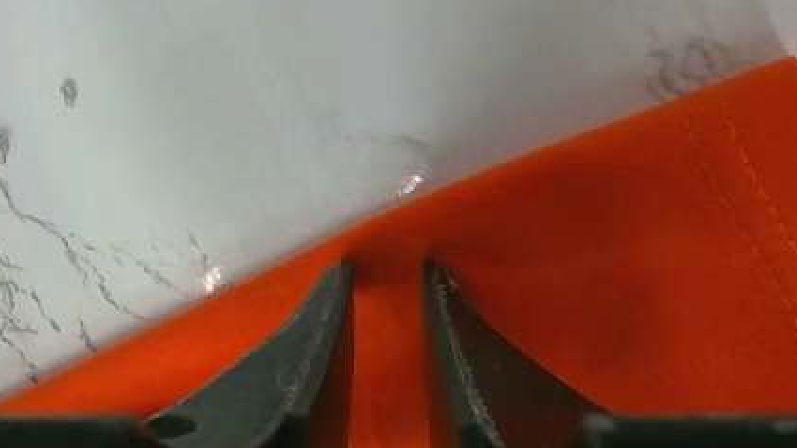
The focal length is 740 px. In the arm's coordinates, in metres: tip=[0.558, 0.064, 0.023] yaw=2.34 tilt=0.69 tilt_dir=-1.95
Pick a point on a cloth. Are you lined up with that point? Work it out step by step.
Cloth: at (686, 258)
Going straight down, the gripper lands at: (392, 277)
Gap right in the picture ≈ 0.056 m
Gap up in the picture ≈ 0.011 m
Picture right, in the arm's axes = (cos(yaw), sin(yaw)) = (cos(2.34), sin(2.34)) = (-0.696, 0.718)
Picture up, in the arm's axes = (-sin(yaw), cos(yaw)) = (-0.718, -0.696)
Move = gap right * picture right + gap up * picture up = 0.056 * (-0.696, 0.718) + 0.011 * (-0.718, -0.696) = (-0.047, 0.033) m
Target = tip + move = (0.558, 0.064) + (-0.047, 0.033) = (0.511, 0.097) m
Length of the move = sqrt((-0.047)^2 + 0.033^2) = 0.057 m
Lined up (within 0.02 m)? 0.057 >= 0.02, so no
